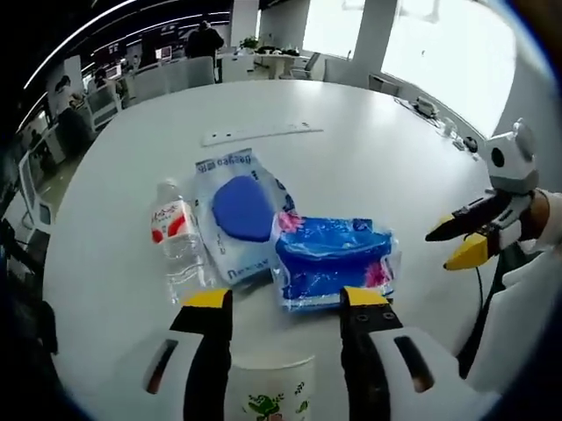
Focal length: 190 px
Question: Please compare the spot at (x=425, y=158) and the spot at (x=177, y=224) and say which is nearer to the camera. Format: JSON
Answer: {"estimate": "spot at (x=177, y=224)"}

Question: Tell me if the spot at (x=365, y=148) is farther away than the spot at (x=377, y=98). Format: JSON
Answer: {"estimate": false}

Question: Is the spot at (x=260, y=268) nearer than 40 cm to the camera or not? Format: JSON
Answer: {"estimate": true}

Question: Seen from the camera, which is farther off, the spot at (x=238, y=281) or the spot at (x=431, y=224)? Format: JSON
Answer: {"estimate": "spot at (x=431, y=224)"}

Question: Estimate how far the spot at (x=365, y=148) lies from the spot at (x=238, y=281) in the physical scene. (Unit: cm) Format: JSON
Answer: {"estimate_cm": 40.6}

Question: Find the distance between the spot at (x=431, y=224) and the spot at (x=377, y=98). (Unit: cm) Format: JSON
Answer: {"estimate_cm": 94.7}

